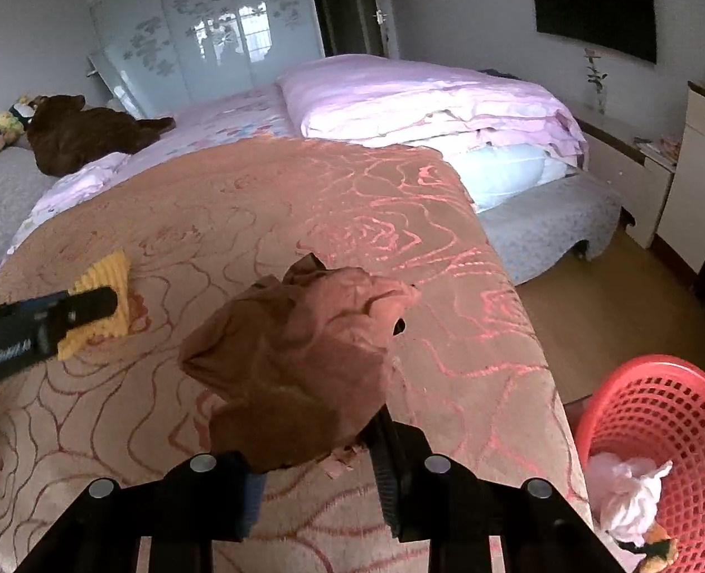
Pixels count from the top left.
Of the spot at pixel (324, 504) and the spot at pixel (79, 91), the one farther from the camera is the spot at pixel (79, 91).
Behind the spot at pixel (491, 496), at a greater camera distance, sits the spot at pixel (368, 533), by 0.03 meters.
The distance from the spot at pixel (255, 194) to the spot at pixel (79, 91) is 3.16 meters.
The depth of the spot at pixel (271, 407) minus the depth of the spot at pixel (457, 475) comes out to 0.02 meters.
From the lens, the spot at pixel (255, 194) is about 0.31 meters away.
